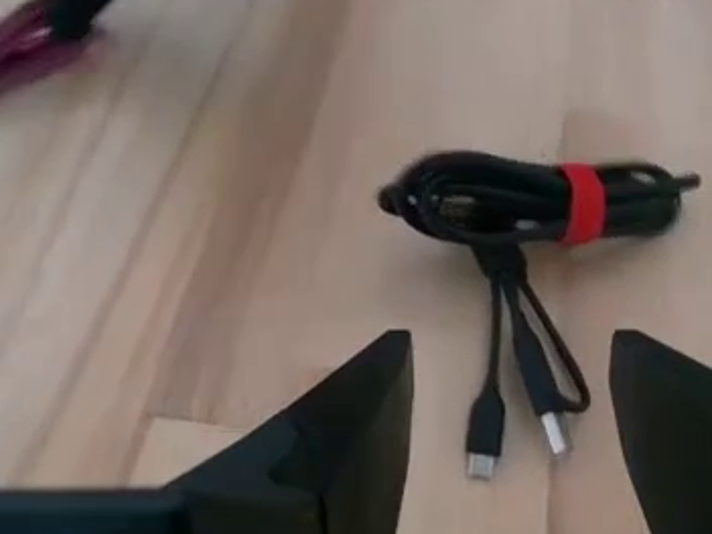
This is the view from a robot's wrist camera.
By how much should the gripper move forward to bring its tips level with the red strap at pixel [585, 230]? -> Still 0.133m.
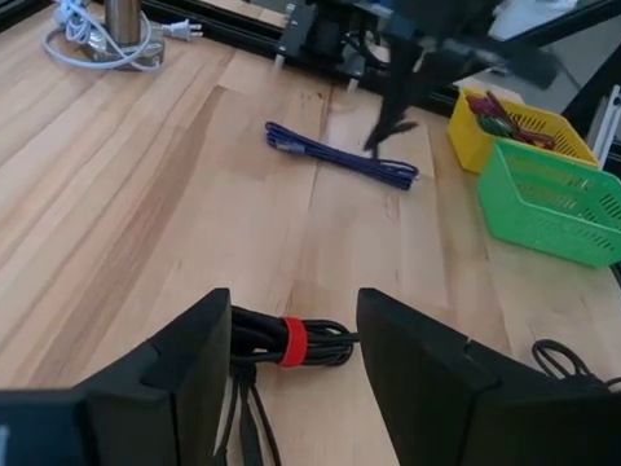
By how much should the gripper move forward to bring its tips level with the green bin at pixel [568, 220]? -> Still 0.279m.
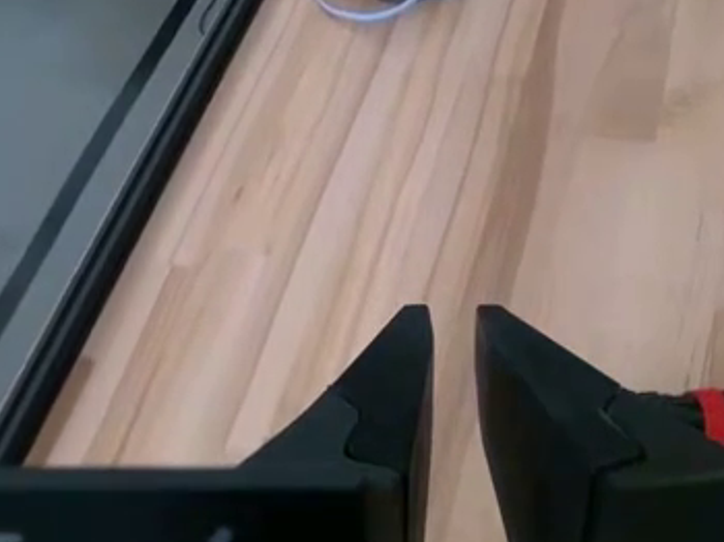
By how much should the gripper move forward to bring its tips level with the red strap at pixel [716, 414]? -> Still 0.163m.
